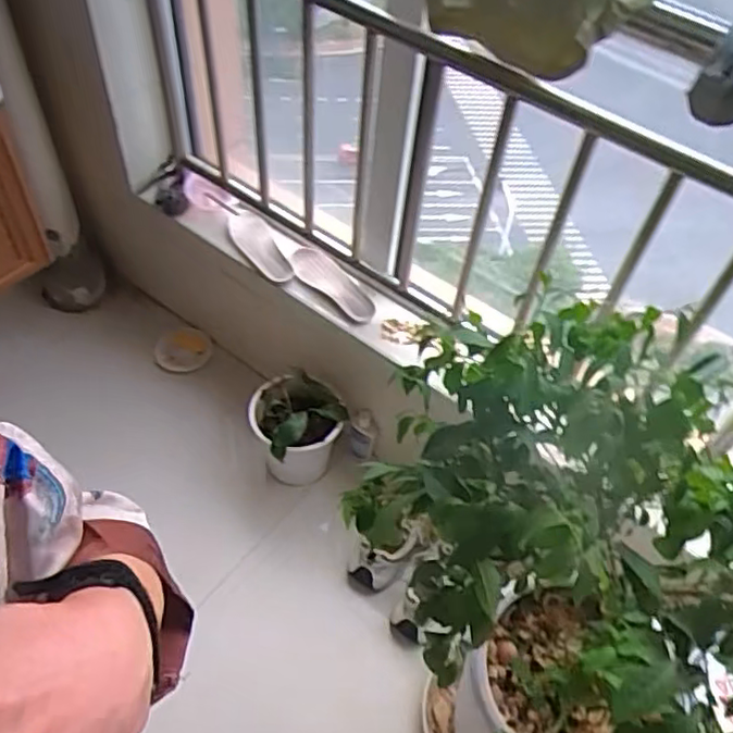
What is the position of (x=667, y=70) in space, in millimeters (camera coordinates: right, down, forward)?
(371, -366, 859)

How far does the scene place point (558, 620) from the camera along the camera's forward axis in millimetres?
1061

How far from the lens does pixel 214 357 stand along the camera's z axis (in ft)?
5.764

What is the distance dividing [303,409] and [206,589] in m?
0.460

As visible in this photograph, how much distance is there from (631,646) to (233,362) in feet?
4.031

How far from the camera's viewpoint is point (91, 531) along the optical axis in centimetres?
35.5

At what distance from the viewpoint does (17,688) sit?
0.198 m

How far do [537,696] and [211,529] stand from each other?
0.850 metres

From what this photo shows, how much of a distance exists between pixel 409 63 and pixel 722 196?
47.4 centimetres

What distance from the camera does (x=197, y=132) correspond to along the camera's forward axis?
66.71 inches

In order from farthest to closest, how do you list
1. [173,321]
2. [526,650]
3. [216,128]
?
[173,321], [216,128], [526,650]

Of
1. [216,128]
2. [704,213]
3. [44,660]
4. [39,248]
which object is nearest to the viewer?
[44,660]

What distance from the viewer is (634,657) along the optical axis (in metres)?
0.674

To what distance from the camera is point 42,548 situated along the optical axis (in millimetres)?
314

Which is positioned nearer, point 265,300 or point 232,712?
point 232,712

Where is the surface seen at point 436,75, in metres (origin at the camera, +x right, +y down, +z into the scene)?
(0.102, -0.421, 1.008)

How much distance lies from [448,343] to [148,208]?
1069 mm

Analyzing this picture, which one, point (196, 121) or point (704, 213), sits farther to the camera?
point (196, 121)

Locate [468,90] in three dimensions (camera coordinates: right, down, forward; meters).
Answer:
(0.145, -0.393, 0.991)

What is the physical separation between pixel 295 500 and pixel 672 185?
41.05 inches

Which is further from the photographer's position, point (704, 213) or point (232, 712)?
point (232, 712)

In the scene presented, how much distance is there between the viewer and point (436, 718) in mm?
1288

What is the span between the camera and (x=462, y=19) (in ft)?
2.887
